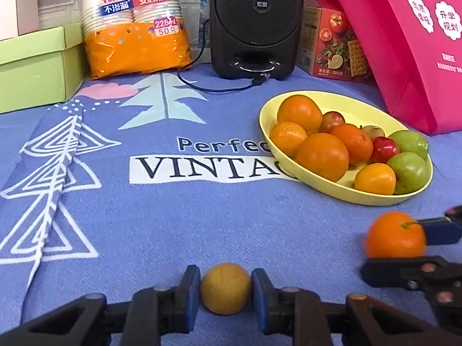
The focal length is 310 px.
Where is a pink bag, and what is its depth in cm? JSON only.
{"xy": [410, 22], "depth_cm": 31.5}
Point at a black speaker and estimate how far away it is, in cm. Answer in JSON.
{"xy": [257, 1], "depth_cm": 33.9}
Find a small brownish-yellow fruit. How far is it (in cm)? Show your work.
Location: (225, 289)
Endpoints: (226, 262), (226, 315)
Size in pixels = 315 - 262 = 53 px
Real size ≈ 2.6 cm
Depth = focal length · real size / size in pixels = 310 · 2.6 / 53 = 15.2 cm
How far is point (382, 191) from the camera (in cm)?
22.3
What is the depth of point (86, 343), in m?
0.068
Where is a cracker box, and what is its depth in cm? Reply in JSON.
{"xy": [335, 43], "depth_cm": 40.4}
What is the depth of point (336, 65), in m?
0.426
